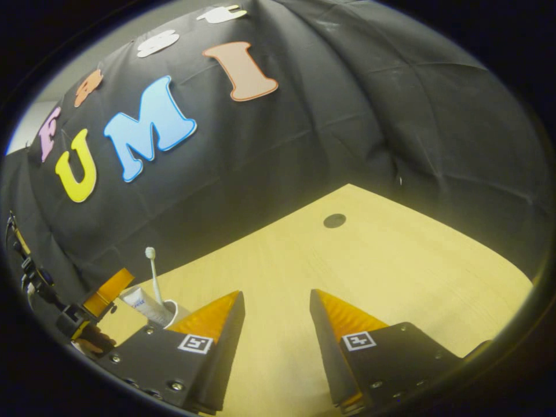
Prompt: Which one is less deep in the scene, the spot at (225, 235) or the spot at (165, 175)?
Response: The spot at (165, 175)

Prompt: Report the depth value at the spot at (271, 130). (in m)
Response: Roughly 0.534 m

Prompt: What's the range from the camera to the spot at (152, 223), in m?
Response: Roughly 0.548 m

